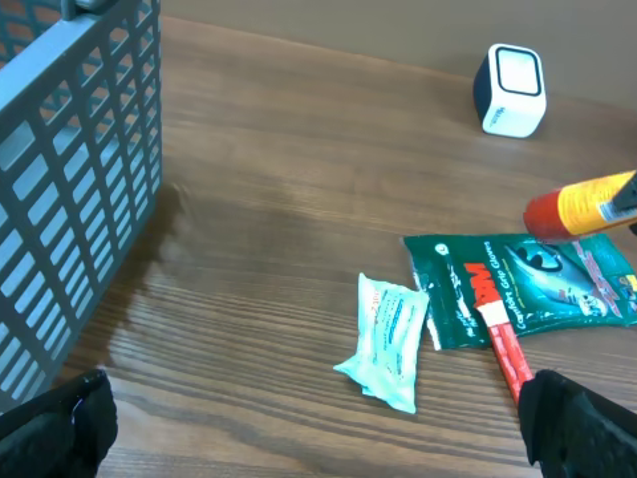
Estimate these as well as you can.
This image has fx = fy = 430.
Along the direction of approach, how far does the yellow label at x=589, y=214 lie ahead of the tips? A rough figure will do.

12 in

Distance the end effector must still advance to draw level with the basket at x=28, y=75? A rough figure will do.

5 in

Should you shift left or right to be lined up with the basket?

Left

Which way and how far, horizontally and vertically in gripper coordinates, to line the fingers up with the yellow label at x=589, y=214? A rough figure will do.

Right 10 in, down 3 in

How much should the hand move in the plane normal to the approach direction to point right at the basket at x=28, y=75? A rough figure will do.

Left 5 in, up 2 in

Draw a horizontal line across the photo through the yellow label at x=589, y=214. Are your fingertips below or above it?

Below

